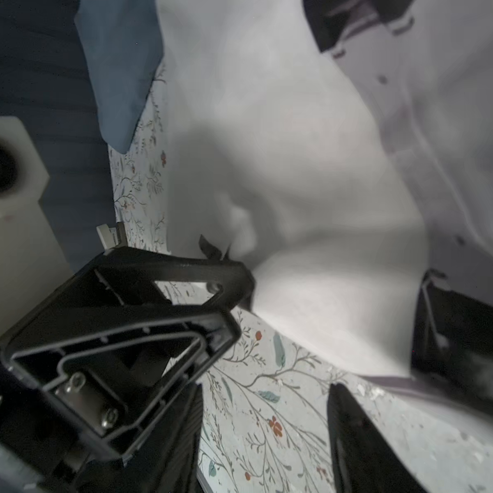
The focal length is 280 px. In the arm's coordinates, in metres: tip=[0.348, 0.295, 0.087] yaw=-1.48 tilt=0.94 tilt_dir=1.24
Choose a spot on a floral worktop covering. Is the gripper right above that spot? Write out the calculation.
Floral worktop covering: at (264, 437)
Spot straight below the gripper: (338, 355)
Offset right in the picture: about -0.095 m
Offset up in the picture: about -0.119 m
Picture right, in the arm's axes = (cos(yaw), sin(yaw)) = (cos(-1.48), sin(-1.48)) = (0.091, -0.996)
Picture up, in the arm's axes = (-sin(yaw), cos(yaw)) = (0.996, 0.091)
Move = offset right * picture right + offset up * picture up = -0.095 * (0.091, -0.996) + (-0.119) * (0.996, 0.091) = (-0.127, 0.084) m
New position = tip + move = (0.348, 0.295) + (-0.127, 0.084) = (0.221, 0.379) m
Distance to move = sqrt((-0.127)^2 + 0.084^2) = 0.152 m
Lined up (within 0.02 m)? 0.152 >= 0.02, so no
